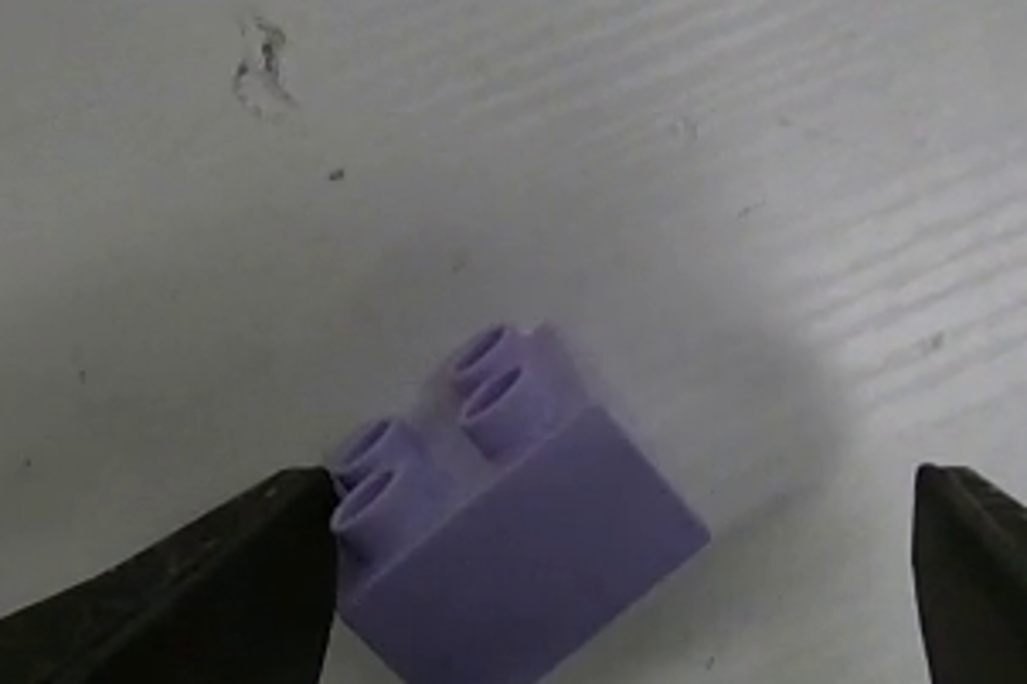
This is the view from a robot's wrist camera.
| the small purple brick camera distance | 13.4 centimeters. |
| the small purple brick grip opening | 3.4 centimeters. |
